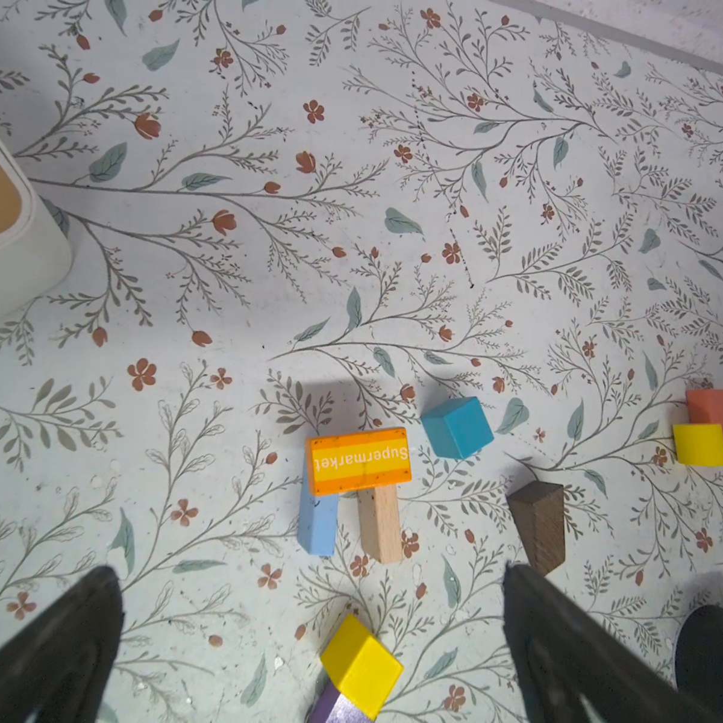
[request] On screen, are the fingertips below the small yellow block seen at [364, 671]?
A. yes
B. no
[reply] B. no
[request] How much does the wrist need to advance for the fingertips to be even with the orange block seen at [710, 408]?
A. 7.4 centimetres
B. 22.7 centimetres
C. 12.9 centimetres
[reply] B. 22.7 centimetres
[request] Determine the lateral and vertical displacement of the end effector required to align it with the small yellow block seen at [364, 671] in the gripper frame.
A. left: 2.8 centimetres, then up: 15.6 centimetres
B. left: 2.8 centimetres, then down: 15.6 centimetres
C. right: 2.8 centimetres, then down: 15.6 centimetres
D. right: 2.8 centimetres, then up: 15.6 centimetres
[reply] C. right: 2.8 centimetres, then down: 15.6 centimetres
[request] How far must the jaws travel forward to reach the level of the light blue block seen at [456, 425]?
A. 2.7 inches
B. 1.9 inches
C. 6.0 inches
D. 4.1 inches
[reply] C. 6.0 inches
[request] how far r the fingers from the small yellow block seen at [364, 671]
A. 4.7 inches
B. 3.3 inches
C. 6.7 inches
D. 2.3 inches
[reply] C. 6.7 inches
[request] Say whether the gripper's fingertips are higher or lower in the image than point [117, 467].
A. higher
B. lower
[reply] B. lower
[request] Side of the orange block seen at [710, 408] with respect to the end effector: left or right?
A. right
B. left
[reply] A. right
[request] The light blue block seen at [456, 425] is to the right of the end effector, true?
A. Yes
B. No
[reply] A. Yes
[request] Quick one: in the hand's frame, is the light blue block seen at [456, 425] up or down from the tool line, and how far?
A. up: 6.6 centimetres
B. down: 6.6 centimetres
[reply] B. down: 6.6 centimetres
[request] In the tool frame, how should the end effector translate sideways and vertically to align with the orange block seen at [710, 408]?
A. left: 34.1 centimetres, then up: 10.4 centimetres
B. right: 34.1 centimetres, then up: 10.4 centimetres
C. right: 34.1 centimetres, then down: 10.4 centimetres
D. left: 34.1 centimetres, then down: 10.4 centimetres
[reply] C. right: 34.1 centimetres, then down: 10.4 centimetres
